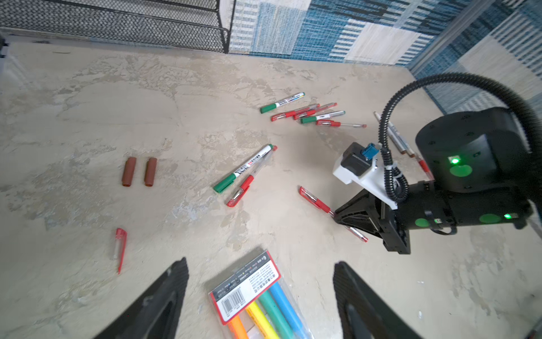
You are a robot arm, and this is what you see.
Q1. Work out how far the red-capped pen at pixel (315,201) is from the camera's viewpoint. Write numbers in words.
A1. thirty-five centimetres

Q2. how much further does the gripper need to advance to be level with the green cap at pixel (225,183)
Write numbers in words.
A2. twenty-one centimetres

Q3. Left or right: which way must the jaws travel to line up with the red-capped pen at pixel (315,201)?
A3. right

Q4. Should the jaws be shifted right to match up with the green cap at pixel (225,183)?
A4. no

